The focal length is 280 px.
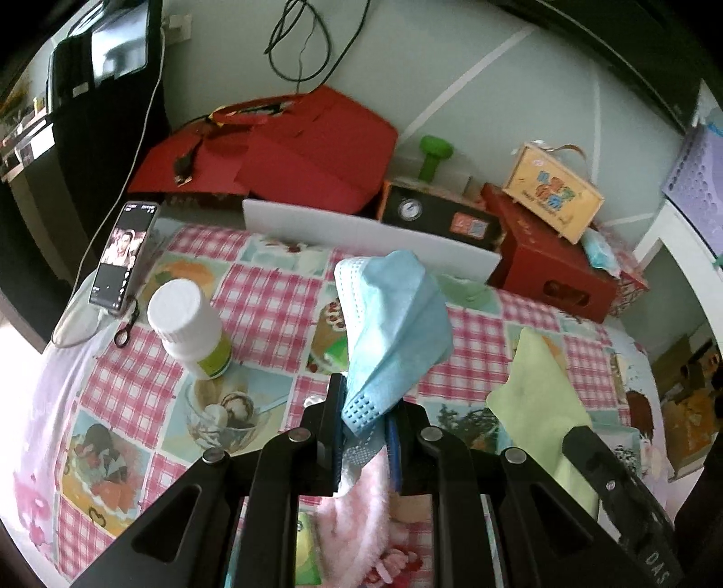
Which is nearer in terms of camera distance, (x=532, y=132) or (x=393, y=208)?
(x=393, y=208)

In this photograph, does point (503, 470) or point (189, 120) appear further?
point (189, 120)

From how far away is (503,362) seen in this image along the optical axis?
304 mm

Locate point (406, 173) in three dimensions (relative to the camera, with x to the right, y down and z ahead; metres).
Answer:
(0.106, -0.319, 0.580)

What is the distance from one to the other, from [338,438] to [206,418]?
0.21m

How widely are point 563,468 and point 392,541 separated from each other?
6.02 inches

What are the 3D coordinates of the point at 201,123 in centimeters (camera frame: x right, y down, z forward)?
(-34.9, -41.3, 43.3)

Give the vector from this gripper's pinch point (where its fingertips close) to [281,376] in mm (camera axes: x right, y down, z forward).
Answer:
(-77, 29, 129)

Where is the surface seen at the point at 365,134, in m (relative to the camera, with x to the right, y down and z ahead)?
(0.009, -0.303, 0.409)

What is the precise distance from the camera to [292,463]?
0.07 metres

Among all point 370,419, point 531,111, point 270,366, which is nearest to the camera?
point 370,419

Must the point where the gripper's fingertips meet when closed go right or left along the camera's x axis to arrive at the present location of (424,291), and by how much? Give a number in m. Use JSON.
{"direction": "right", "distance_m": 0.027}

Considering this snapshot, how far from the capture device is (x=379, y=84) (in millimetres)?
437

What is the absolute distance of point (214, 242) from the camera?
34.1 cm

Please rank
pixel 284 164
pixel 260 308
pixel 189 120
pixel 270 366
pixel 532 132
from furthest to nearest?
pixel 189 120 → pixel 532 132 → pixel 284 164 → pixel 260 308 → pixel 270 366

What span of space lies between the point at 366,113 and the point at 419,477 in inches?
22.98

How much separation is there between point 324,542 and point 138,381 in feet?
0.79

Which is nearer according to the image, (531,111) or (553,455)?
(553,455)

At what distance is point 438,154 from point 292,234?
0.35 m

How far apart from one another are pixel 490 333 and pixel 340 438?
29.8 cm

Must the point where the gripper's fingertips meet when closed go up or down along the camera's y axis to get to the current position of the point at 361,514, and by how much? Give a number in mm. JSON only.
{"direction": "down", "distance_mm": 120}

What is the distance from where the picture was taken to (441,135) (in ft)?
1.66

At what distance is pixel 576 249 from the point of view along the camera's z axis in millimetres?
456

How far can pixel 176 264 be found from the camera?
1.019 ft

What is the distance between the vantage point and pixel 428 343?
107 millimetres

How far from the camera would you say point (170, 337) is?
16.6 centimetres

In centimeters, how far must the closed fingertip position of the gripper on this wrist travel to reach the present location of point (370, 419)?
4.3
